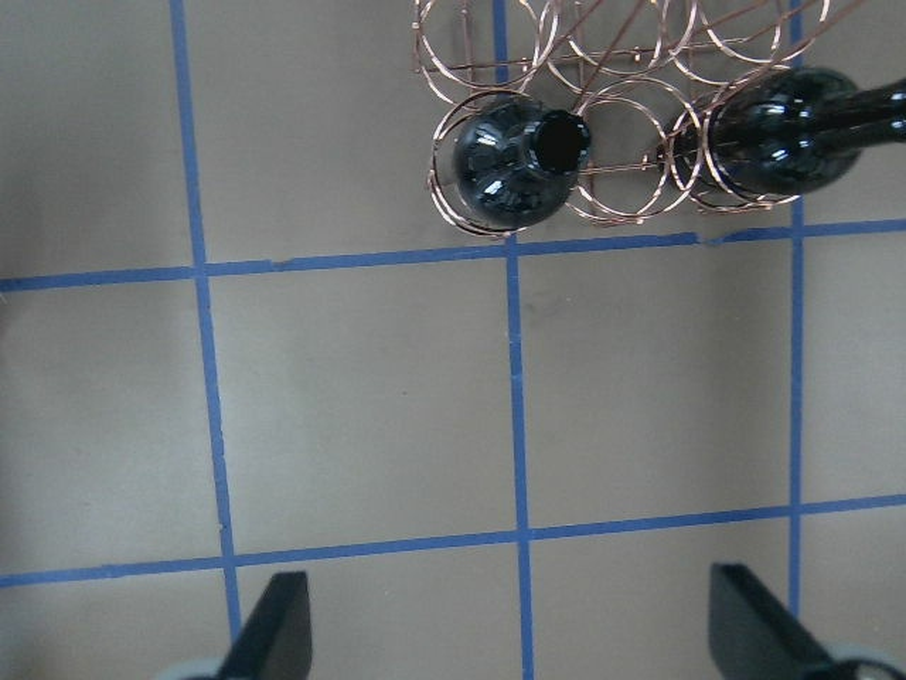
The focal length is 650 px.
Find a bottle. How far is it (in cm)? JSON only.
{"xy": [520, 152], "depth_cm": 28.8}
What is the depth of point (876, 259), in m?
0.543
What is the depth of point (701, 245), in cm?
53.2
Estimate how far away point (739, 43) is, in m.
0.512
